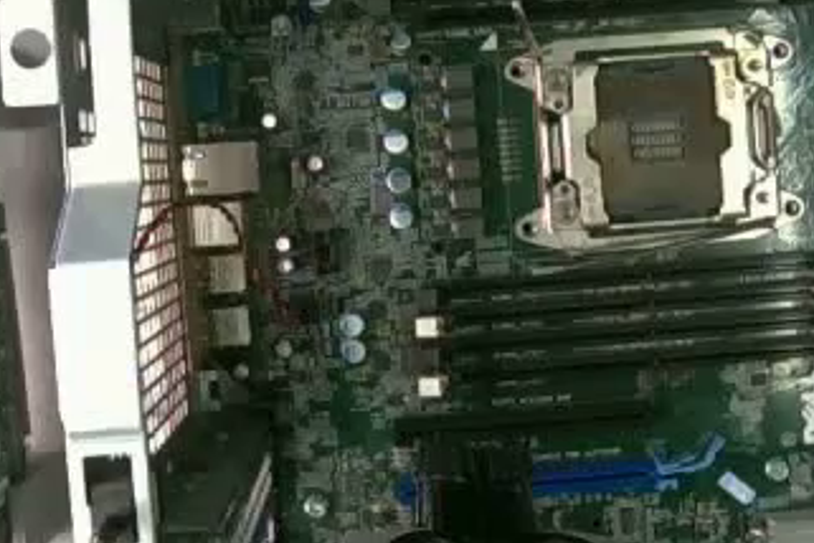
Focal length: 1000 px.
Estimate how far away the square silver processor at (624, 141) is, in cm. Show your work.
Physical size ≈ 8.4 cm
Endpoints: (538, 147), (776, 131)
Size in the image = √((776 - 538)² + (147 - 131)²) = 239 px
Depth = focal length · physical size / size in the image = 1000 · 8.4 / 239 = 35.1 cm
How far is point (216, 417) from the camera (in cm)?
33.3
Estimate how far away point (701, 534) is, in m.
0.355
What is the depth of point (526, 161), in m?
0.353
